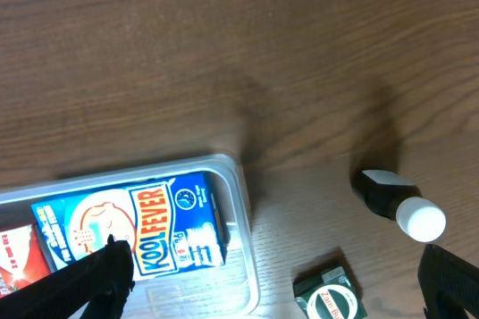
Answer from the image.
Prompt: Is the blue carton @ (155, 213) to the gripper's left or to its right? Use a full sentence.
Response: The side of the gripper that the blue carton @ (155, 213) is on is the left.

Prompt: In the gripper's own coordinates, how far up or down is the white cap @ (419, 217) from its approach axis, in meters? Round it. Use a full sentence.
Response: The up/down move of the end effector in its own frame that lines it up with the white cap @ (419, 217) is 0.05 m down.

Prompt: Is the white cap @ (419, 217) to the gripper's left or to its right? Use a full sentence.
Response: The side of the gripper that the white cap @ (419, 217) is on is the right.

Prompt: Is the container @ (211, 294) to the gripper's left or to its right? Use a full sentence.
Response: The side of the gripper that the container @ (211, 294) is on is the left.

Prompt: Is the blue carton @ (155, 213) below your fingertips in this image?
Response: No.

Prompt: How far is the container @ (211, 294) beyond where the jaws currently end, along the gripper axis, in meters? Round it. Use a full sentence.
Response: The forward distance from the fingertips along the gripper's axis to the container @ (211, 294) is 0.17 m.

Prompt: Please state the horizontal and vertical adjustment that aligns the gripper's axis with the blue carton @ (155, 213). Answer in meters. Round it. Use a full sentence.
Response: In gripper coordinates, pointing the fingers straight at the blue carton @ (155, 213) calls for a shift of 0.12 m to the left and 0.10 m down.

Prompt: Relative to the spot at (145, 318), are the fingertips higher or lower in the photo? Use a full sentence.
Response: The fingertips are higher in the photo.

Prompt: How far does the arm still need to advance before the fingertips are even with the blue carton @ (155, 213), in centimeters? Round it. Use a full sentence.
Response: Depth-wise, along the approach, the blue carton @ (155, 213) lies in front of the fingers by 17 cm.

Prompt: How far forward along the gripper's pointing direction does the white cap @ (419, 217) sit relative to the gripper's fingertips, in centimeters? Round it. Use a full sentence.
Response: Along the gripper's pointing direction, the white cap @ (419, 217) lies ahead of the fingertips by 10 cm.

